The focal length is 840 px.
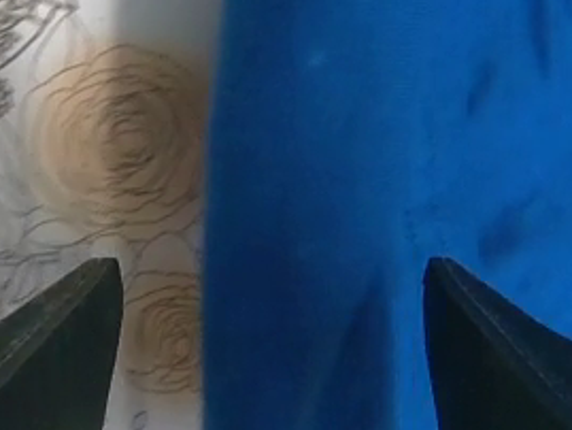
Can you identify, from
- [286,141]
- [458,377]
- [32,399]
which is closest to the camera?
[32,399]

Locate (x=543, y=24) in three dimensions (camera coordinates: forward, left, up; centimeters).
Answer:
(18.5, -5.8, 4.3)

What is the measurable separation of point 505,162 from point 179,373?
8.6 cm

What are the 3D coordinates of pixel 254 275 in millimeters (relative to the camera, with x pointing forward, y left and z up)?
(163, 6, -12)

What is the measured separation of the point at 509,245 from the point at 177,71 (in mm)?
84

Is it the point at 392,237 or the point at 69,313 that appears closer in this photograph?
the point at 69,313

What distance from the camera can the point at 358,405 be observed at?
0.546 ft

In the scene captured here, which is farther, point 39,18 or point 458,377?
point 39,18

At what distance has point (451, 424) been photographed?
0.13 m

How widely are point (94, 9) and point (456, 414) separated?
103 mm

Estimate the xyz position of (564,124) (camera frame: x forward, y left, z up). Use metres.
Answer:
(0.191, -0.064, 0.021)

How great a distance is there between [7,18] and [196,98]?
0.04m

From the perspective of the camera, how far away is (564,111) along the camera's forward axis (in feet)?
0.62

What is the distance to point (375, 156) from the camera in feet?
0.55

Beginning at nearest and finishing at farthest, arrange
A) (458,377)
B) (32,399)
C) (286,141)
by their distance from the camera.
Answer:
(32,399) < (458,377) < (286,141)

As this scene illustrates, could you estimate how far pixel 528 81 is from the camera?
18.6 centimetres

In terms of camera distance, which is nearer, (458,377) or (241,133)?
(458,377)

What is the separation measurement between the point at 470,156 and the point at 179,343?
76 millimetres

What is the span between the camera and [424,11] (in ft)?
0.56

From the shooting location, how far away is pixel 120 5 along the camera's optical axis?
0.545 ft

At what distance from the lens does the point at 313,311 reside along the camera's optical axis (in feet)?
0.54

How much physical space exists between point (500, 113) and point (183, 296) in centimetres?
8.1

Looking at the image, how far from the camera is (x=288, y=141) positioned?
6.33 inches
